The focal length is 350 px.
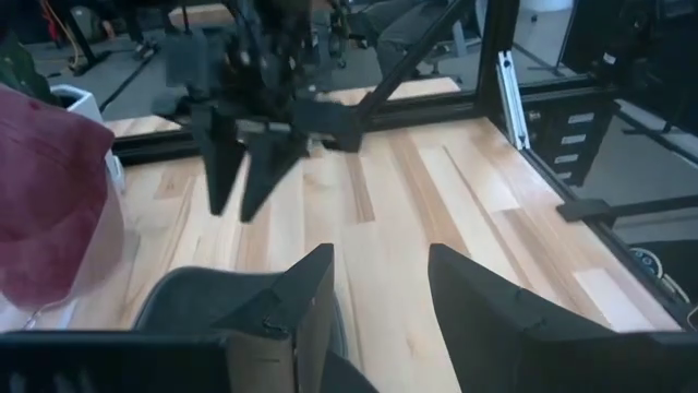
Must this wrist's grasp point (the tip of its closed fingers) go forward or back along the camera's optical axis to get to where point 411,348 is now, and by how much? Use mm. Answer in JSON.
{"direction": "forward", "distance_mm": 196}

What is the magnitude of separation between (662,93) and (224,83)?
107.53 inches

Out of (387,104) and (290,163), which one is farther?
(387,104)

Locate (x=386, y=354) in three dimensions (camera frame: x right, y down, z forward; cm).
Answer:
(3.0, 13.3, 30.4)

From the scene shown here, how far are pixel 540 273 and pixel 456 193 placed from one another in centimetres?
14.5

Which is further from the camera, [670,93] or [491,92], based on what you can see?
[670,93]

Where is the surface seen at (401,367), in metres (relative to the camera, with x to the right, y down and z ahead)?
(0.042, 0.139, 0.294)

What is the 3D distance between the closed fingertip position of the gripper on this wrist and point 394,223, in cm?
31.9

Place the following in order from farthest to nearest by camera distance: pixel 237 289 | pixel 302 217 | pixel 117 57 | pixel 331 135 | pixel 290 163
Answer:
pixel 117 57 → pixel 302 217 → pixel 237 289 → pixel 290 163 → pixel 331 135

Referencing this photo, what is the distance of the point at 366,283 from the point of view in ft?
1.189

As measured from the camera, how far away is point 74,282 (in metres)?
0.373

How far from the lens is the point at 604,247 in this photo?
370 mm

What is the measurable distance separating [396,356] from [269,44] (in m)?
0.273

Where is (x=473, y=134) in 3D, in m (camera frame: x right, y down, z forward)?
(0.196, -0.105, 0.565)

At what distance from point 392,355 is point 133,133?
2.049ft

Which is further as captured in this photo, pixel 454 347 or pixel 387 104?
pixel 387 104

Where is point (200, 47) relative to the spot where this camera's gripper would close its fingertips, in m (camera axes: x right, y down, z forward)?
(-0.110, -0.119, 0.121)

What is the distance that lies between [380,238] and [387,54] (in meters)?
1.837

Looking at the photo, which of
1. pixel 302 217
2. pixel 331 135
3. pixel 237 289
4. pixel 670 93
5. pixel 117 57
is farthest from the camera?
pixel 117 57

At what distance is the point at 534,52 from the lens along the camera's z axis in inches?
118.77

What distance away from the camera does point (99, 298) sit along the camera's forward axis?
0.375 m

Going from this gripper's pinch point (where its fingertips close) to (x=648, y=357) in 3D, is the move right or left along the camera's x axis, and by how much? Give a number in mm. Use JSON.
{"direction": "right", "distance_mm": 21}

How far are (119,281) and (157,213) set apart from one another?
0.114 meters

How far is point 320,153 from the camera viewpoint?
56.1cm

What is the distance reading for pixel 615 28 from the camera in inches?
22.60

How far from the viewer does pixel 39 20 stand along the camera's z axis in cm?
390.6

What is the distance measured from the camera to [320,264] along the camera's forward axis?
0.291ft
